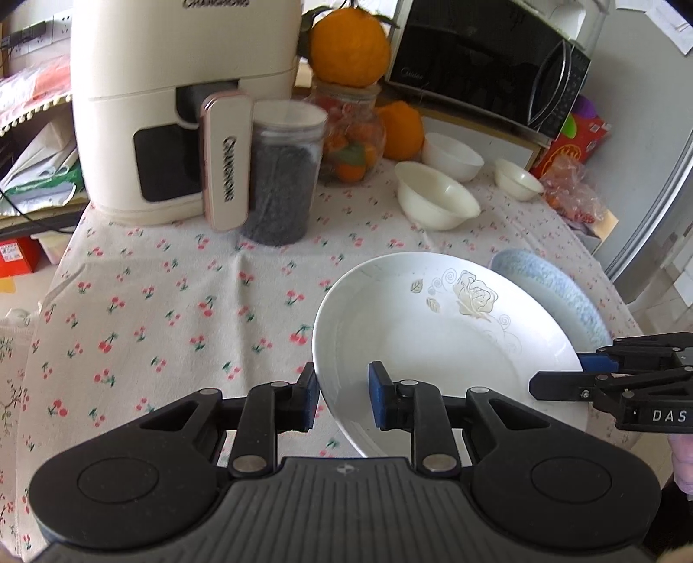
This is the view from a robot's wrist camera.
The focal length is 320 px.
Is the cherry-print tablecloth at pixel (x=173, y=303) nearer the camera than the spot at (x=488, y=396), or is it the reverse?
The spot at (x=488, y=396) is nearer the lens.
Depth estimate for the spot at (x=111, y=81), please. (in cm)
It's 16.0 centimeters away.
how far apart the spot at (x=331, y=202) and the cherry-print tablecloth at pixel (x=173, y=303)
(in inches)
Best guess: 8.5 inches.
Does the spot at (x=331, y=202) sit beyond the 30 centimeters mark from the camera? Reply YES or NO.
YES
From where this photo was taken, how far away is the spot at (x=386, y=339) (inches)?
I'd estimate 7.4 inches.
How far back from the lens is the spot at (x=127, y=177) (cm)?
It's roughly 23.2 centimeters from the lens.
